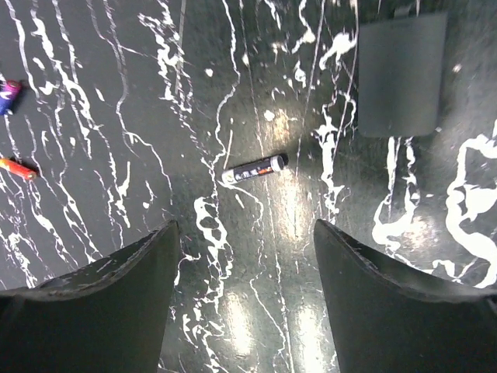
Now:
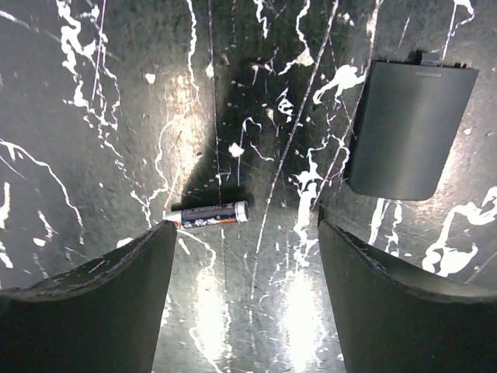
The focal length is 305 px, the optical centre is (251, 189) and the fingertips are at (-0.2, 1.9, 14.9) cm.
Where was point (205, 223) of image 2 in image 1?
[250, 174]
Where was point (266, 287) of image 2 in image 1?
[306, 235]
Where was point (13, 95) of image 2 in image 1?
[133, 99]
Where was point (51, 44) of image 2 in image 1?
[153, 62]
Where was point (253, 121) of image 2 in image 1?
[278, 91]
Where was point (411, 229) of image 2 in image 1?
[427, 169]
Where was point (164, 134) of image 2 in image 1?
[220, 111]
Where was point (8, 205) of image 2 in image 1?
[129, 178]
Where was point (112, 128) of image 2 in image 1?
[188, 112]
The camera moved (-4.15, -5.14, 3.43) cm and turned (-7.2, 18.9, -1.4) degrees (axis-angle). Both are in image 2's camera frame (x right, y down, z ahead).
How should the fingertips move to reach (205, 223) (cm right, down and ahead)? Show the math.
In image 1: (250, 174)
Lens distortion: small
Without the rotation = (250, 174) rotated by (7.2, -18.9, 1.4) degrees = (145, 131)
Disparity in y = 131 - 223 = -92 px
Pixels from centre = 131 - 189 = -58 px
Depth = (focal length · move down - pixels from centre · move ahead) / disparity = (305 · (-5.14) - (-58) · 3.43) / (-92) = (-1567.7 - (-198.94)) / (-92) = -1368.76 / (-92) = 14.9 cm
Right of the camera = (x - centre x) · depth / focal length = (205 - 251) · 14.9 / 305 = -2.2 cm
Down from the camera = (y - centre y) · depth / focal length = (223 - 189) · 14.9 / 305 = 1.7 cm
From the fingertips = (right, down, depth) - fingertips = (-2.2, 1.7, 14.9) - (-0.2, 1.9, 14.9) = (-2.0, -0.2, 0.0) cm
Would the fingertips close on that exact spot? maybe
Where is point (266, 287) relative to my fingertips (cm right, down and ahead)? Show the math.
In image 1: (306, 235)
Lens distortion: small
Without the rotation = (306, 235) rotated by (7.2, -18.9, 1.4) degrees = (204, 196)
Disparity in y = 196 - 287 = -91 px
Pixels from centre = 196 - 189 = 7 px
Depth = (focal length · move down - pixels from centre · move ahead) / disparity = (305 · (-5.14) - 7 · 3.43) / (-91) = (-1567.7 - 24.01) / (-91) = -1591.71 / (-91) = 17.5 cm
Right of the camera = (x - centre x) · depth / focal length = (266 - 251) · 17.5 / 305 = 0.9 cm
Down from the camera = (y - centre y) · depth / focal length = (287 - 189) · 17.5 / 305 = 5.6 cm
From the fingertips = (right, down, depth) - fingertips = (0.9, 5.6, 17.5) - (-0.2, 1.9, 14.9) = (1.1, 3.7, 2.6) cm
Would the fingertips close on that exact spot? no
